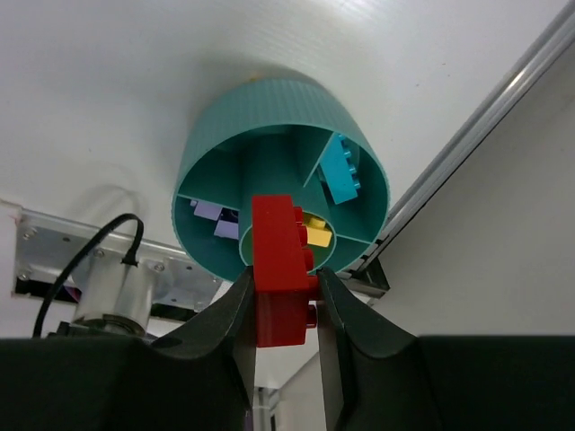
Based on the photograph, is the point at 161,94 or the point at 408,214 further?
the point at 408,214

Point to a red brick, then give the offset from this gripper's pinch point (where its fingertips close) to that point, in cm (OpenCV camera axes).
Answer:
[280, 260], offset (-0.2, -0.6, -1.2)

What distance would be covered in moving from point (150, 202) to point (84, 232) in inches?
2.88

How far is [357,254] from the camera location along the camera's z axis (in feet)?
0.915

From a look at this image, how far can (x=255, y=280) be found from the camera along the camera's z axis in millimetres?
122

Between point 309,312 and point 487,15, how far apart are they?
26.5 cm

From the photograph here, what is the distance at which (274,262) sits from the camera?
13.6 cm

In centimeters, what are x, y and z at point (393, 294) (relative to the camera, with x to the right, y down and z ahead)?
(12.6, 9.5, 44.8)

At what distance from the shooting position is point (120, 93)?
264 mm

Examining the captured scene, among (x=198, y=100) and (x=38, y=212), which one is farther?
(x=38, y=212)

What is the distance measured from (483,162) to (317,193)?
24.3cm

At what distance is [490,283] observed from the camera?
337 mm

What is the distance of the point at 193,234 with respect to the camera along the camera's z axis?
10.50 inches

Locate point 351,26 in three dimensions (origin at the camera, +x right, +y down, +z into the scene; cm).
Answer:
(4.2, -14.0, 25.4)

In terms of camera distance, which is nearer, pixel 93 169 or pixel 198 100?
pixel 198 100

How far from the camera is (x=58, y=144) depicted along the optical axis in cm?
28.3

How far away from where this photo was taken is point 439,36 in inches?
10.48

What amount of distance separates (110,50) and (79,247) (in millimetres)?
192
